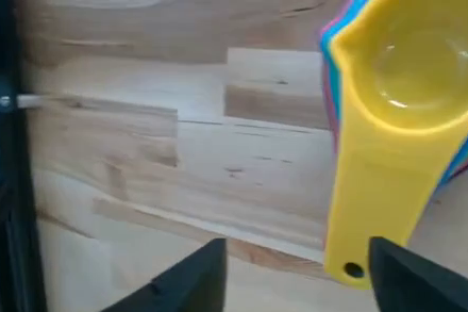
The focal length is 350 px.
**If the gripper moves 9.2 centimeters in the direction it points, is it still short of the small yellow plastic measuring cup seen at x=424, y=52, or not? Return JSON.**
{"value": false}

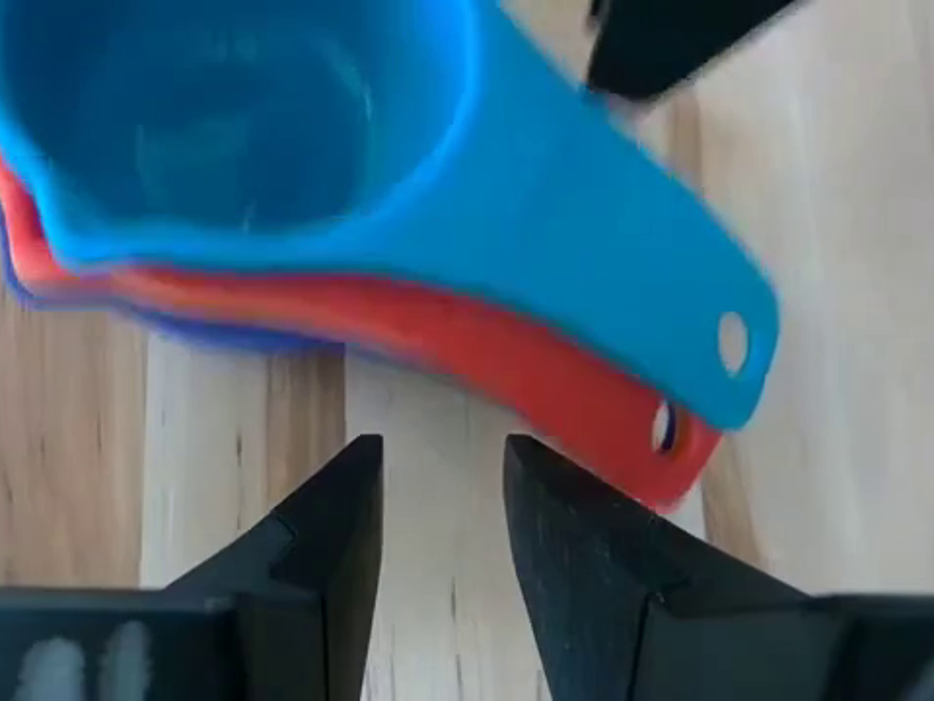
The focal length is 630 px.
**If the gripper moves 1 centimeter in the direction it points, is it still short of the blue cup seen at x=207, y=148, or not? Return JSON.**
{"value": true}

